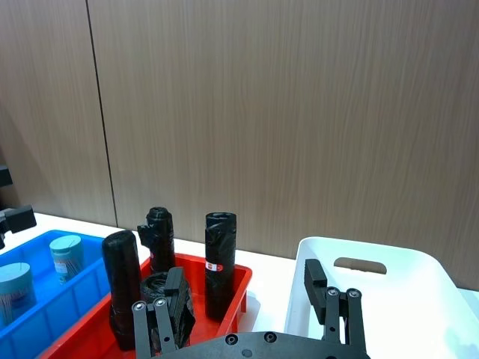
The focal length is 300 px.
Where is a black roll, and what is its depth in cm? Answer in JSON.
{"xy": [220, 232], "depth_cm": 41.5}
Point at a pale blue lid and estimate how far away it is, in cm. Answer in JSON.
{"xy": [16, 274], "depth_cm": 42.0}
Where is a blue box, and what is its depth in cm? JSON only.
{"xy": [62, 303], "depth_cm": 41.5}
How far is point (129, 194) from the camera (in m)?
0.702
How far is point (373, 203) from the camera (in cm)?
53.0
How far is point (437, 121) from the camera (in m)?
0.459
